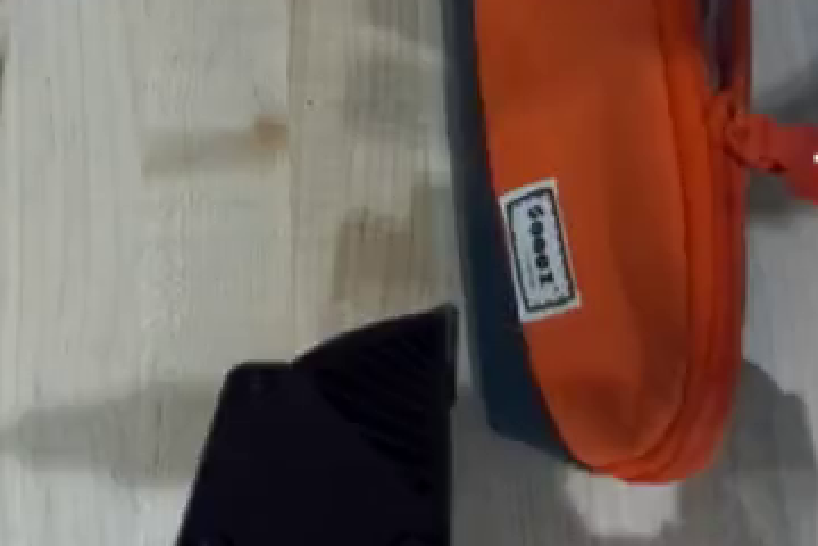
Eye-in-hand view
The length of the small white label is about 3.6 centimetres.
The pouch lies at roughly 20.8 centimetres from the camera.
The distance between the lens and the small white label is 22.7 centimetres.
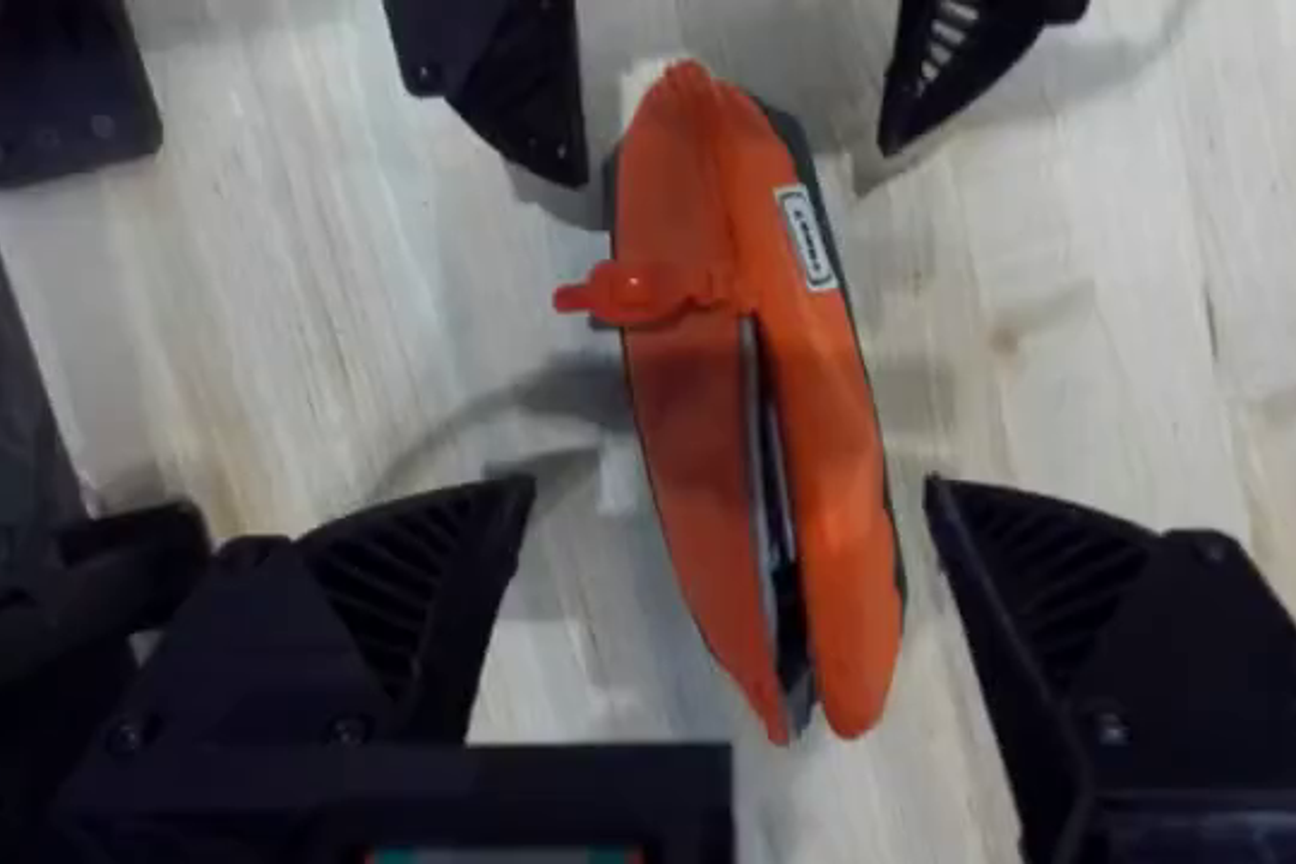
The length of the pouch is about 24.4 centimetres.
The pouch lies at roughly 25.3 centimetres from the camera.
